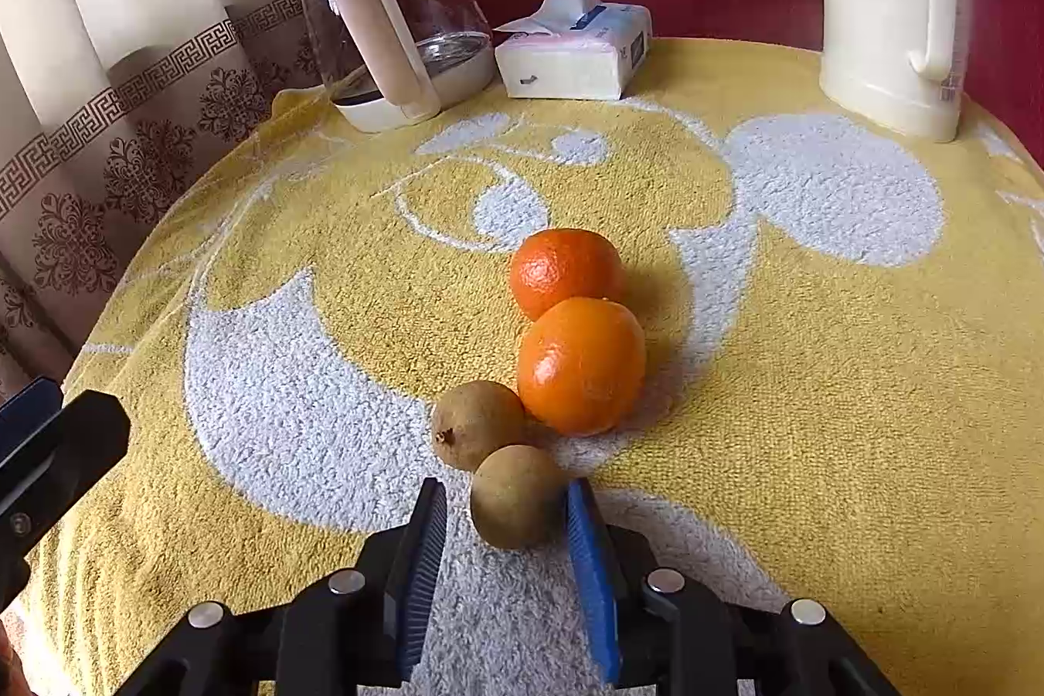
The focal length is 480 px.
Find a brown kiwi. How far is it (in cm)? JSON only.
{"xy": [478, 416], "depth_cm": 13.3}
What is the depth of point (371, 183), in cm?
27.9
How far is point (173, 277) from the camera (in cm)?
29.5
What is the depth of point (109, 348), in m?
0.27
